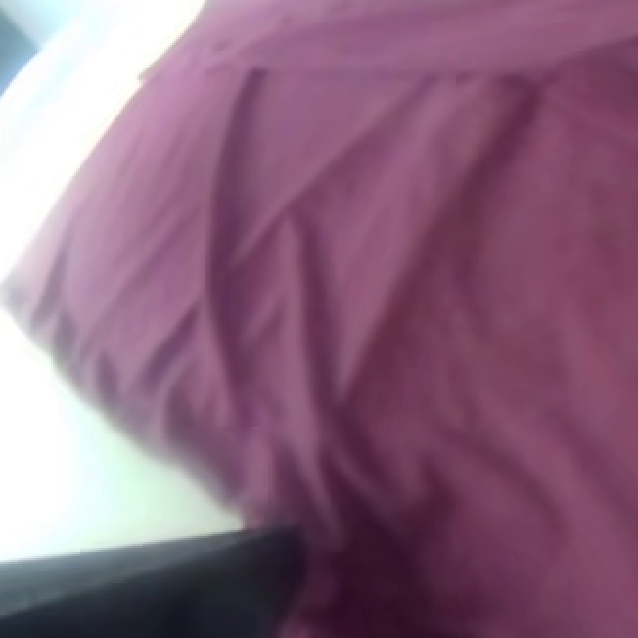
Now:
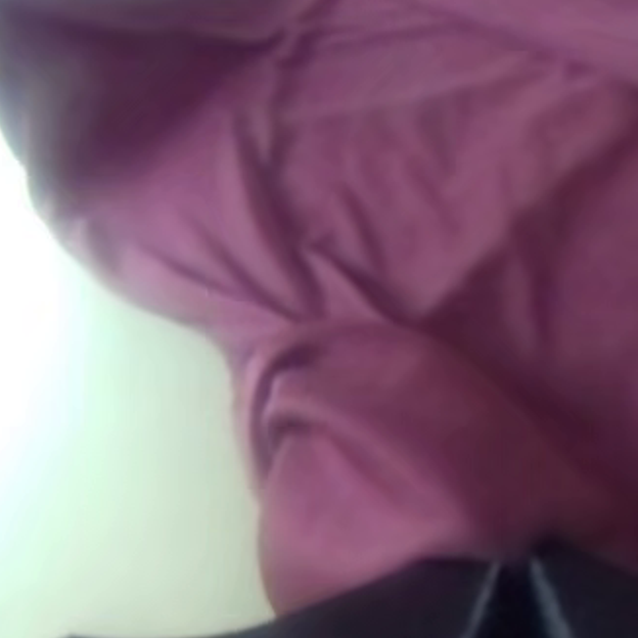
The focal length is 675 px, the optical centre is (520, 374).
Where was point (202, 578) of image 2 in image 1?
hidden
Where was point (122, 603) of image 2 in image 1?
out of view
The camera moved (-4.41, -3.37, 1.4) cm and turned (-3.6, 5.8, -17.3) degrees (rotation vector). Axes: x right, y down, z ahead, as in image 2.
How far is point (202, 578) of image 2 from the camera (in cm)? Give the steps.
In image 1: hidden, so can't triangulate
Depth by eye ≈ 22.7 cm
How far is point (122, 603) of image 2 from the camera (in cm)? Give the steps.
In image 1: out of view, so can't triangulate
Depth by eye ≈ 22.4 cm
